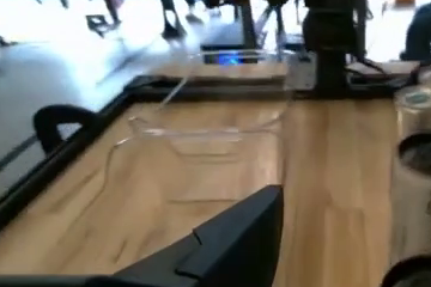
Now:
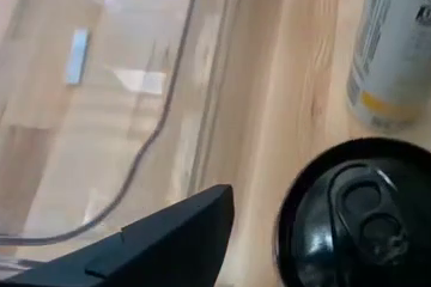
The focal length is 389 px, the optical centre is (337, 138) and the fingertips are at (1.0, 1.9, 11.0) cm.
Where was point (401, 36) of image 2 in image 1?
[420, 223]
